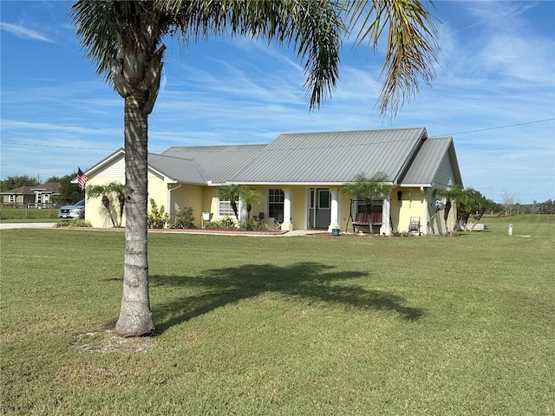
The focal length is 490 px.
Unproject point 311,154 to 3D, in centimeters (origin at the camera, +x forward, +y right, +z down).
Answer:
(2586, 183, -284)

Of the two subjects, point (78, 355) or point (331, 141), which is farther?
point (331, 141)

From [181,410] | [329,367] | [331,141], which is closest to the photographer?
[181,410]

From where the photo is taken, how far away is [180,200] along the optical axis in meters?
24.5

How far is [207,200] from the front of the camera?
86.6 feet

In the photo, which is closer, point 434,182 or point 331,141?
point 434,182

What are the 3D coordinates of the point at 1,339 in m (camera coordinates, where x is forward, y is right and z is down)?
(5.30, -3.02, 1.44)

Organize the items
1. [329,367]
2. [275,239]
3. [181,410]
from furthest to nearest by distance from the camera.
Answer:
[275,239]
[329,367]
[181,410]

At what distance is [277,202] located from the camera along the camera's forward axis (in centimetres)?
2509

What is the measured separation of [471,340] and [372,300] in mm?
2186

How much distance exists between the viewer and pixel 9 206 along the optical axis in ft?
208

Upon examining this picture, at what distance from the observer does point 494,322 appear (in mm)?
6527

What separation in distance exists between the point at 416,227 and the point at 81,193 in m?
35.4

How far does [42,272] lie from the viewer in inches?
386

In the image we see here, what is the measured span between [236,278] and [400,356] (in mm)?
5154

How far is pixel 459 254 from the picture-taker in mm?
15117

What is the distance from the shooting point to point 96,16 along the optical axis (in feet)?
21.6

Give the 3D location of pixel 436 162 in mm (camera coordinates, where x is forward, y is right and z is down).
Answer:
(22766, 7467, -2136)

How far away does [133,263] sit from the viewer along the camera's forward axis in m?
5.57

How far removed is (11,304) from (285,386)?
4.75 m

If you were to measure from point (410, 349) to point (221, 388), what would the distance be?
7.37 ft

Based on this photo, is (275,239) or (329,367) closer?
(329,367)

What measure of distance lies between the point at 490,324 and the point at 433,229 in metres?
17.5
